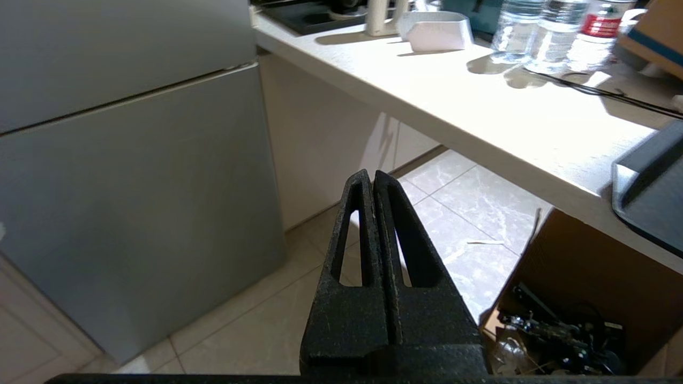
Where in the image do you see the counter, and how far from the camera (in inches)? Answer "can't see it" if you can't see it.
(481,106), 21.4 inches
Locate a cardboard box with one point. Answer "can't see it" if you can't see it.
(565,277)
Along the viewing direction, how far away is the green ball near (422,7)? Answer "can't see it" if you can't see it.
can't see it
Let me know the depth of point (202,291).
43.3 inches
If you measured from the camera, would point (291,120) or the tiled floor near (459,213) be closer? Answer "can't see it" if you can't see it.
point (291,120)
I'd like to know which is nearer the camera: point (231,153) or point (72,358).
point (231,153)
